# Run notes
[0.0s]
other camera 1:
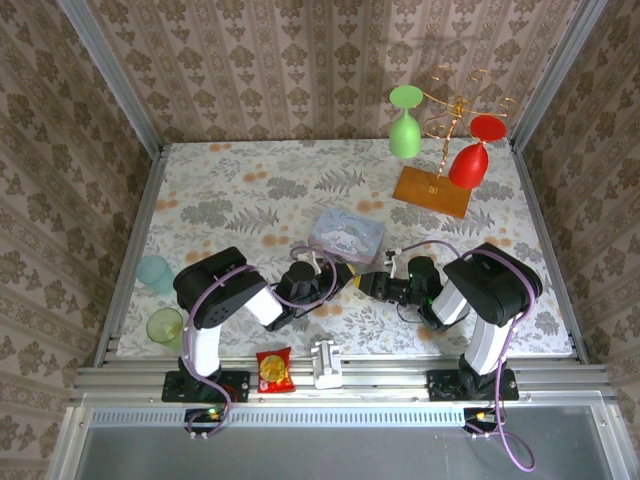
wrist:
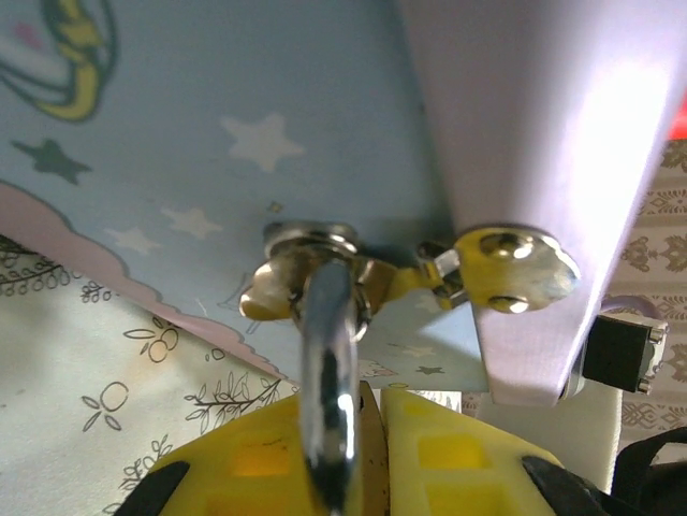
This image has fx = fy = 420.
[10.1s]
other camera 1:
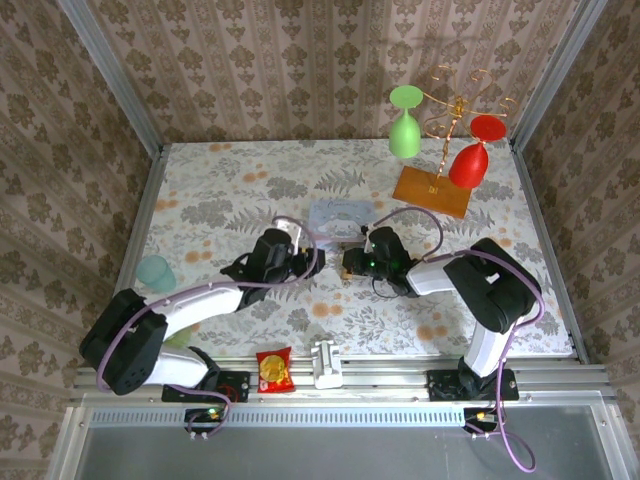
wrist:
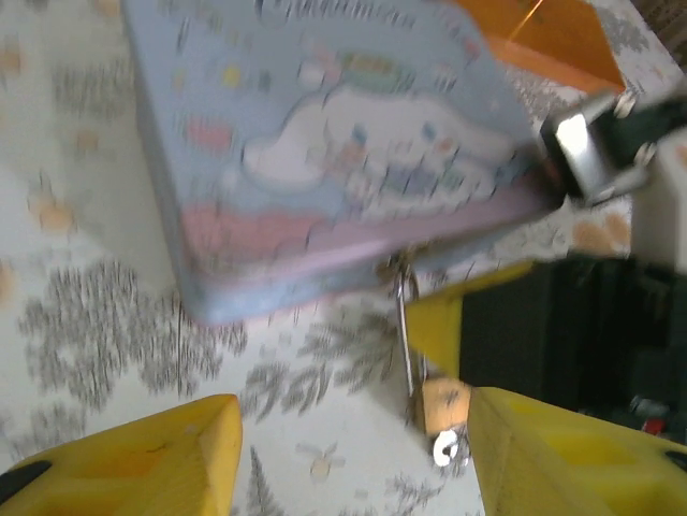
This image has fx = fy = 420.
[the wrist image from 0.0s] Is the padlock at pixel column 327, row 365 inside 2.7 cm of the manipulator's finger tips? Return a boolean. False
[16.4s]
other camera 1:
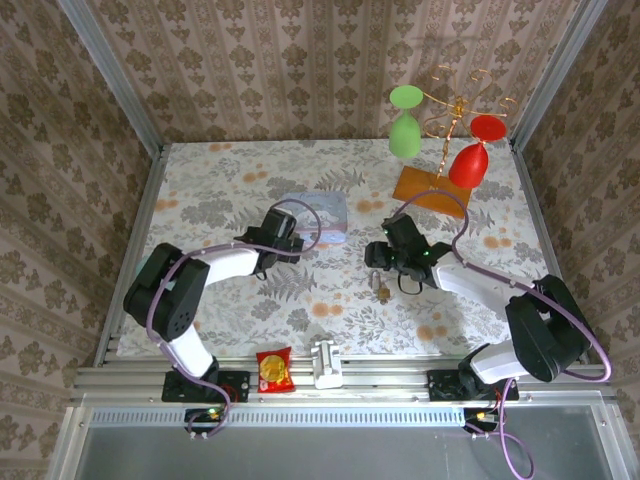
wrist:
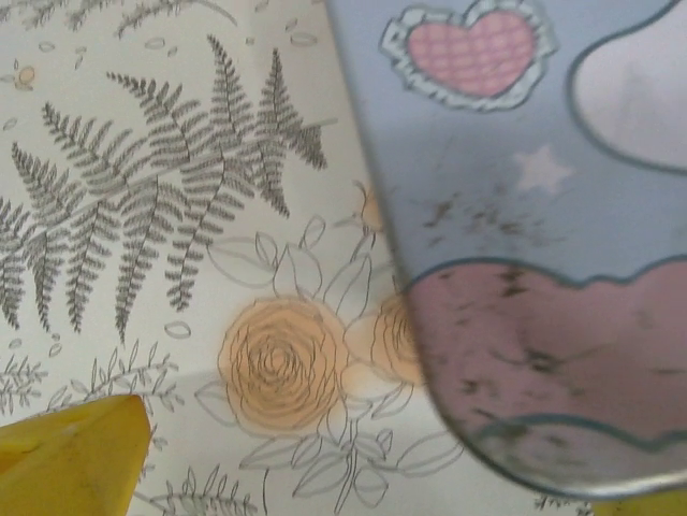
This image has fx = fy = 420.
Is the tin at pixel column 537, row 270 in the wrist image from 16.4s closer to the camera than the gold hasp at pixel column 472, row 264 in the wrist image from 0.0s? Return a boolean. False
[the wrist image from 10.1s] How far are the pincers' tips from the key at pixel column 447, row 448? 13.1 cm.
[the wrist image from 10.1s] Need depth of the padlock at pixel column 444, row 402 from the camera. 19.4 cm.
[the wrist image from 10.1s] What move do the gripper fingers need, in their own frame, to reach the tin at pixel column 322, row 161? 1.1 cm left, then 3.8 cm up, then 8.0 cm forward.
